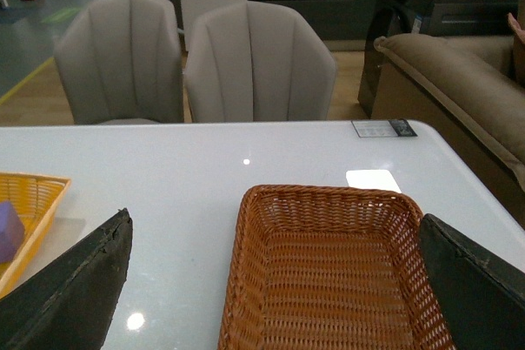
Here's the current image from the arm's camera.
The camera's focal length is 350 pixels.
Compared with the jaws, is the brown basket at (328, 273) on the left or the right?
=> The answer is right.
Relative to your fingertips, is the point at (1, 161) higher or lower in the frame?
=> The point at (1, 161) is higher in the frame.
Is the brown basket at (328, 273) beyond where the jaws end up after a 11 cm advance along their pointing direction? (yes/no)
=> yes
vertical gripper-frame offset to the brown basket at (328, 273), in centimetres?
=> Offset is 31.0 cm down.
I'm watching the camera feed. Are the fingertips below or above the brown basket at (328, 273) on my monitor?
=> In the shot, the fingertips are above the brown basket at (328, 273).
